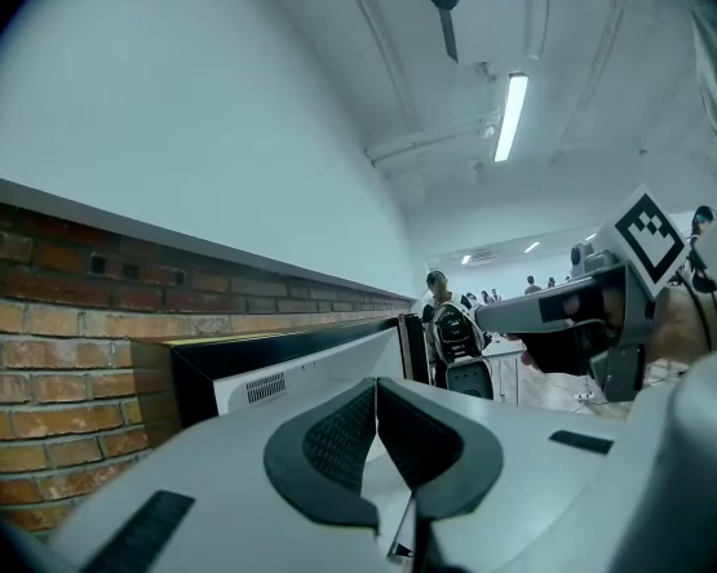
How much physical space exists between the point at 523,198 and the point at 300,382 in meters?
4.059

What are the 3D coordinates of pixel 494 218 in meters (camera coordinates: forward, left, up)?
(2.749, -2.266, 1.162)

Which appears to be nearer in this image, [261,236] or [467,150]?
[261,236]

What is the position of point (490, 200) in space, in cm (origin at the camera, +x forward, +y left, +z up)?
(276.4, -223.5, 149.6)

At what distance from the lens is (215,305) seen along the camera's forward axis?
1.508 ft

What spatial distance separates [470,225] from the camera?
2.898 m

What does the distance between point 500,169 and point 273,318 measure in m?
4.064

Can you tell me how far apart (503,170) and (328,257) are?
3.806m

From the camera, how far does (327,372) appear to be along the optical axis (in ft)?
1.556

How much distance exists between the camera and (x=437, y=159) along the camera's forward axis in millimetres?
2158

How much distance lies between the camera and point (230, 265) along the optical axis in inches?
20.52

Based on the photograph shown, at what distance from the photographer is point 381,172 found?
2198mm

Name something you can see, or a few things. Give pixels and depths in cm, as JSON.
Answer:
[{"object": "fridge", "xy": [286, 365], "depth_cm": 14.1}]

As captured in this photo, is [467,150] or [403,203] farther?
[403,203]

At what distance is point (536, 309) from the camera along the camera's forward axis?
0.111 m

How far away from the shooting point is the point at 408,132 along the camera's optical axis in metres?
1.786

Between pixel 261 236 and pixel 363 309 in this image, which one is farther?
pixel 363 309

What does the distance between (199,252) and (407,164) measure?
2.605 m
